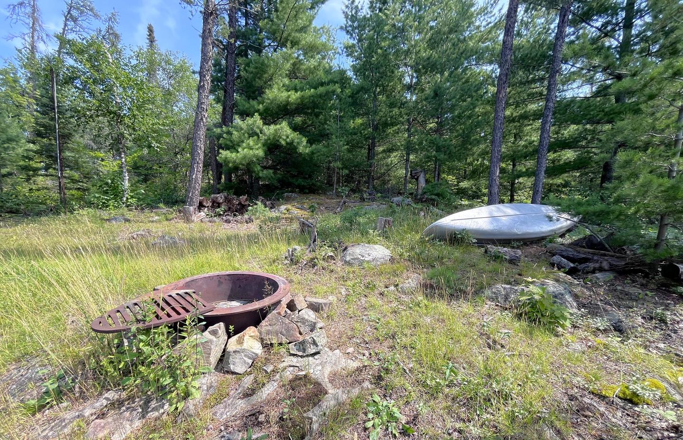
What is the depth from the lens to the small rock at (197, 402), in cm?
155.8
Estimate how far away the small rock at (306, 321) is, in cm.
225.6
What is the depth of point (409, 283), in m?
2.971
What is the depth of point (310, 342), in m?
1.954
